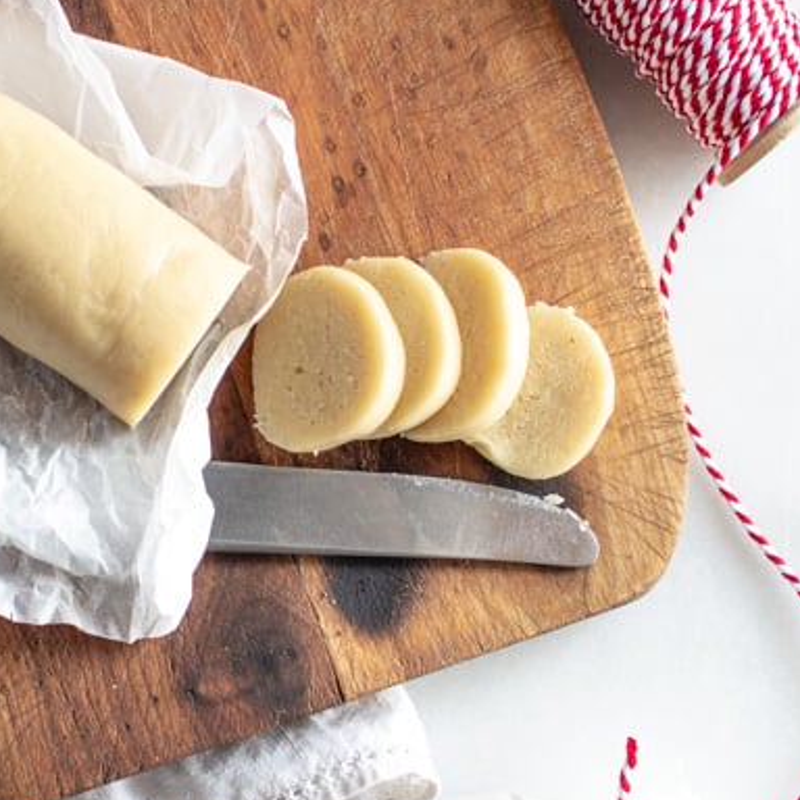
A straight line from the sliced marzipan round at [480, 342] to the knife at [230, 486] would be 2.5 inches long.
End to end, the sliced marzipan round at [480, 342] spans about 1.6 inches.
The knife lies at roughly 22.2 inches from the camera.
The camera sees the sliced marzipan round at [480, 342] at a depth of 22.3 inches.
